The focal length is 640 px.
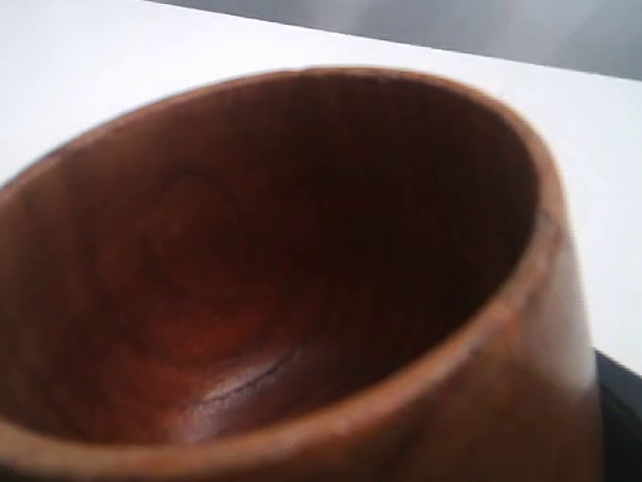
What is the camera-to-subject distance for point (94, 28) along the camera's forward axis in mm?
456

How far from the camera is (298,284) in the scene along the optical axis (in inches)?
4.75

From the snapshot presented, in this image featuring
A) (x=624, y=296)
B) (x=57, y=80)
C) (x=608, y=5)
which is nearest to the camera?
(x=624, y=296)

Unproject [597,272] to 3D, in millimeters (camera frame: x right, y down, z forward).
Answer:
(94, 11, 226)

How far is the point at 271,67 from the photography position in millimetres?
378

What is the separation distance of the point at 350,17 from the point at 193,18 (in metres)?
0.23

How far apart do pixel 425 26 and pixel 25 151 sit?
15.74 inches

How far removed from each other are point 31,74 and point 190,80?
0.11 metres

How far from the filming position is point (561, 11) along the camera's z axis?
1.685ft

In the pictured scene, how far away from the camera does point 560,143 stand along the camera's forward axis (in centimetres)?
28.7

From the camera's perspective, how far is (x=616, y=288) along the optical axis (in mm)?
220

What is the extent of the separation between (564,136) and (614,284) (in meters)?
0.09

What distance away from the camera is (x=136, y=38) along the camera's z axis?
433 mm

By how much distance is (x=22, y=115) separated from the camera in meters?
0.35

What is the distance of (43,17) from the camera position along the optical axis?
18.92 inches

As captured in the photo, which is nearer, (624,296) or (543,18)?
(624,296)

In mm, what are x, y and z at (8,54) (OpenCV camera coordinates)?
(-213, -127, 429)

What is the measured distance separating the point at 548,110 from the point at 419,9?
1.043 feet

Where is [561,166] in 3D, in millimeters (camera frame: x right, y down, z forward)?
(101, -32, 275)

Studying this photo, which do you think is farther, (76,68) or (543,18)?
(543,18)

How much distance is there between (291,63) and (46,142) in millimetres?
146

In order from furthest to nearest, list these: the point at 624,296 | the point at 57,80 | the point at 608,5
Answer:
the point at 608,5 > the point at 57,80 > the point at 624,296
